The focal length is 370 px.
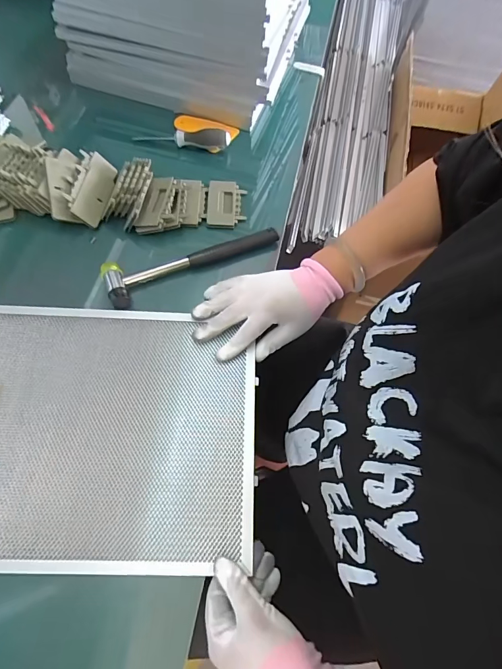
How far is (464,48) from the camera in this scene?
1147 mm

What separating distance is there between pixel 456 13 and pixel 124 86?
1.081 meters

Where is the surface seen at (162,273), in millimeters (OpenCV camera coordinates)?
(-118, -81, 495)

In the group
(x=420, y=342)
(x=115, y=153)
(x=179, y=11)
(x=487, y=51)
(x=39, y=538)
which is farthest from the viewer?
(x=487, y=51)

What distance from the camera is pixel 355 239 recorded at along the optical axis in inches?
17.82

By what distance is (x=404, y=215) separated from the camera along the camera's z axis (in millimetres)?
433

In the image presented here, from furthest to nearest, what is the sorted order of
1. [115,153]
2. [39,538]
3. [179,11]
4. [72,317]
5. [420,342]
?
1. [115,153]
2. [179,11]
3. [72,317]
4. [39,538]
5. [420,342]

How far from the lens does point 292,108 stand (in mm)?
775

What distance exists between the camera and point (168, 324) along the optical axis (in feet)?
1.526

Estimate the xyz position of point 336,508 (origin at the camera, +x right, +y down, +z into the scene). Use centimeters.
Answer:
(6.6, 13.3, 28.3)

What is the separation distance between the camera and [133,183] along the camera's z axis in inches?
20.26

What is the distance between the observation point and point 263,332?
1.449 ft

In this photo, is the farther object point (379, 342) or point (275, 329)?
point (275, 329)

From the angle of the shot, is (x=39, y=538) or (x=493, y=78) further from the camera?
(x=493, y=78)

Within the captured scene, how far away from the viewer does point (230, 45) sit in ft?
1.710

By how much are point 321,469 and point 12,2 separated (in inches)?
46.72

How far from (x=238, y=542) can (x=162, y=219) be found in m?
0.406

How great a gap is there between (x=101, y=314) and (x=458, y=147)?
44.2 centimetres

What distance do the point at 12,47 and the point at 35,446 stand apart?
3.529 feet

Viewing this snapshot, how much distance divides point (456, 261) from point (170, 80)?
563 millimetres

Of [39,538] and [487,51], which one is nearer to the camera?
[39,538]

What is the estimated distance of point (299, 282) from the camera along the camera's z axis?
1.530ft

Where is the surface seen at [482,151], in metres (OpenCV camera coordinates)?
(0.196, -0.155, 0.314)
